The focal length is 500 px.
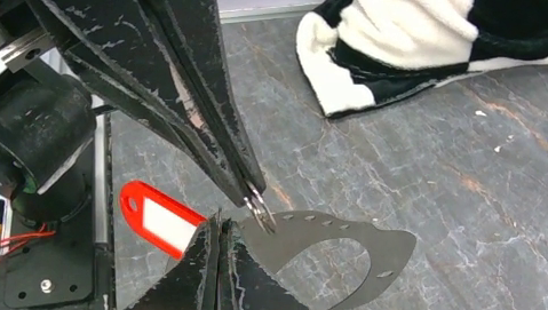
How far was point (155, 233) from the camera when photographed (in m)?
0.167

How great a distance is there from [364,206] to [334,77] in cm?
15.1

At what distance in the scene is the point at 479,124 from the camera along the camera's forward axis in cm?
52.8

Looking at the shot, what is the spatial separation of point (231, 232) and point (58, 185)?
0.291 metres

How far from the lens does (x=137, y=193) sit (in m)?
0.165

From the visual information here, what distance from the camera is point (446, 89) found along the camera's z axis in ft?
1.821

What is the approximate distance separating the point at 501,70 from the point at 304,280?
34.8 cm

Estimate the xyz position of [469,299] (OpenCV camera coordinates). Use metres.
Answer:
(0.157, 0.117, 0.410)

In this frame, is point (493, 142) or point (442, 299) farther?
point (493, 142)

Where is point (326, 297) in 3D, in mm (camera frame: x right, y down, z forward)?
(41, 115, 399)

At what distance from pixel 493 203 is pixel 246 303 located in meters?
0.438

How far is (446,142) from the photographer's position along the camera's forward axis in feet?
1.674

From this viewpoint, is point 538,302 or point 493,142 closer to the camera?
point 538,302

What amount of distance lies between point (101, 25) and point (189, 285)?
0.067 m

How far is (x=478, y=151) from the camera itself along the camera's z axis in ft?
1.658

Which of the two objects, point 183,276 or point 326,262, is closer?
point 183,276

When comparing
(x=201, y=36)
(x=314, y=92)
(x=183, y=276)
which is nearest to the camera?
(x=183, y=276)

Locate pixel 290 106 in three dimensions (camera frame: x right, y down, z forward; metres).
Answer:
(0.015, -0.049, 0.522)

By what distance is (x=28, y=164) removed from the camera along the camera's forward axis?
12.01 inches

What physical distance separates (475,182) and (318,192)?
0.490 ft

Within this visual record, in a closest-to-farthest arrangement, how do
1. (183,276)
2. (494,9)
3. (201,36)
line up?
(183,276), (201,36), (494,9)

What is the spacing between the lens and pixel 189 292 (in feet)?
0.288

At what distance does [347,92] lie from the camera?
1.708ft
